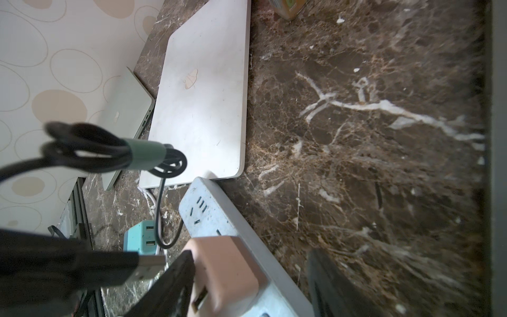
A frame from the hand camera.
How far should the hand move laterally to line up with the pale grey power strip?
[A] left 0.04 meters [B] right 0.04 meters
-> A
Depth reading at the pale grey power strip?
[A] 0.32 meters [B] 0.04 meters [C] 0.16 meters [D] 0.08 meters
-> C
